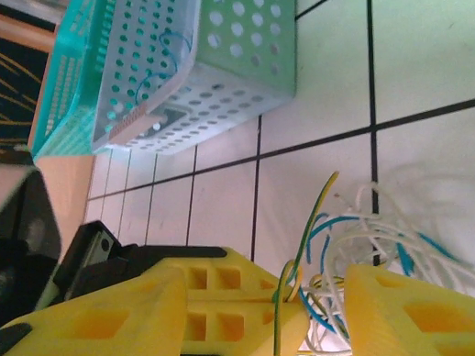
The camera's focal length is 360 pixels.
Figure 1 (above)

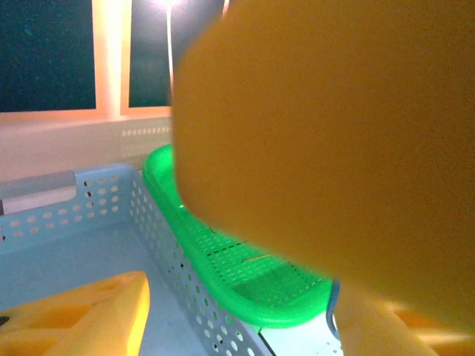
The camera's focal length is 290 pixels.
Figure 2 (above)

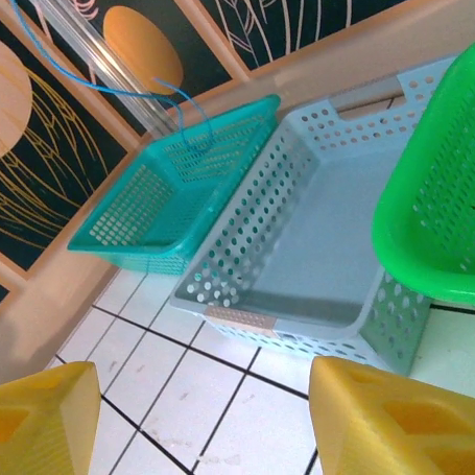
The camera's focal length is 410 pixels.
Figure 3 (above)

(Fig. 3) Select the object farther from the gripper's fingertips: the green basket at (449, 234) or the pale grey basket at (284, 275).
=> pale grey basket
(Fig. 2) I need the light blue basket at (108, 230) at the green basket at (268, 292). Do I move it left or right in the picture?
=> right
